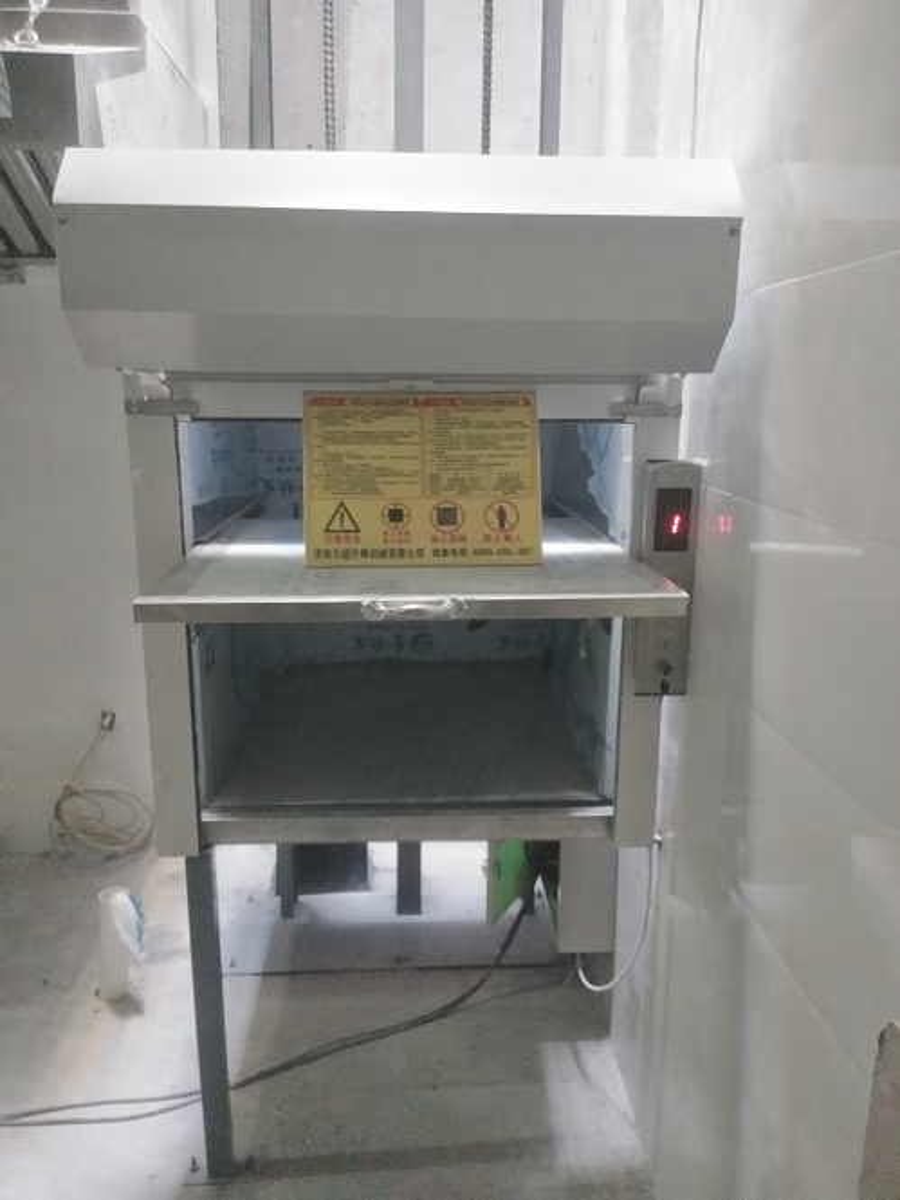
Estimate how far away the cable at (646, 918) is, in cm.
189.6
